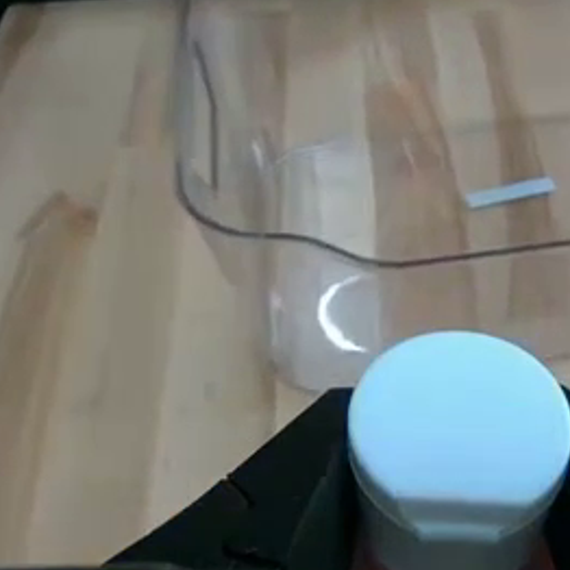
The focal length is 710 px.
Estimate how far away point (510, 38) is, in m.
0.425
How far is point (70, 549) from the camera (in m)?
0.252
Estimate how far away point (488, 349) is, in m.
0.097
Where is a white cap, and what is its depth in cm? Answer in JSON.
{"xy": [462, 427], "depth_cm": 8.8}
